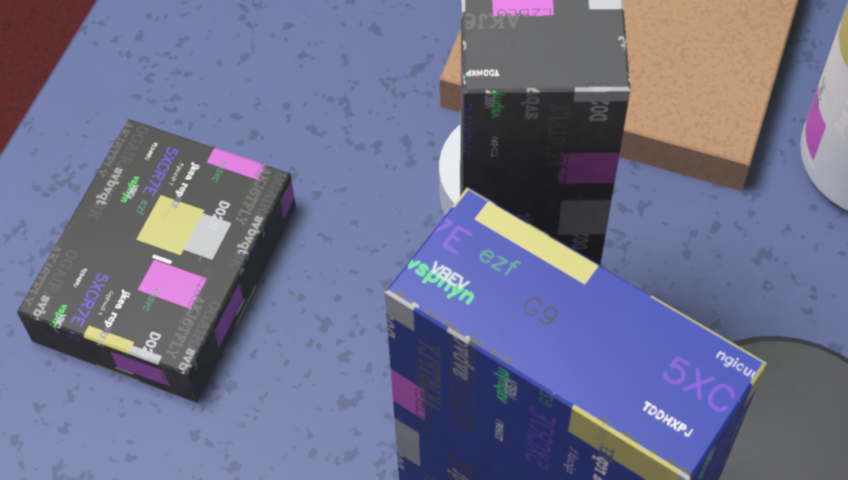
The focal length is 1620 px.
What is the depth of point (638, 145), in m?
0.626
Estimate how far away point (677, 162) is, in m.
0.627
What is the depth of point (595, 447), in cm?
41.0
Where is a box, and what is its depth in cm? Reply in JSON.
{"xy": [159, 259], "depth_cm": 59.0}
